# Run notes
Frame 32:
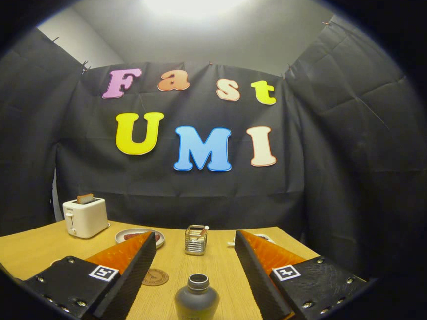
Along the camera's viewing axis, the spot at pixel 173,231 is 25 inches out.
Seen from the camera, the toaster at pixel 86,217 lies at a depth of 18 inches.
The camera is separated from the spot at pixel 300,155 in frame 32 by 34 inches.
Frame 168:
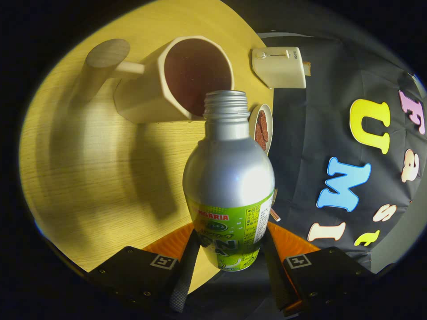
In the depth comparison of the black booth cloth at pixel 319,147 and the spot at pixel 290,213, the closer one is the black booth cloth at pixel 319,147.
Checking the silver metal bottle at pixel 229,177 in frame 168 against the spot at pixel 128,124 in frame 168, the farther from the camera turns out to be the spot at pixel 128,124 in frame 168.
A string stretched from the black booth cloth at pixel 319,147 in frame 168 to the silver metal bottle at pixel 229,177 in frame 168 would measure 29 inches.
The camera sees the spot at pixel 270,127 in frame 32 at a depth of 37 inches.
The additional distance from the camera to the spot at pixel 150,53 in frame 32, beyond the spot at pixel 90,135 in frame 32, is 27 inches.
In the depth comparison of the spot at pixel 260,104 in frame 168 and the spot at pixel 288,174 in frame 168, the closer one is the spot at pixel 260,104 in frame 168.
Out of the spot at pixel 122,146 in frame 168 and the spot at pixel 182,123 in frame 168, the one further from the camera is the spot at pixel 182,123 in frame 168.
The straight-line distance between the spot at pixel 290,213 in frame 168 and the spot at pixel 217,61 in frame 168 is 35 inches.
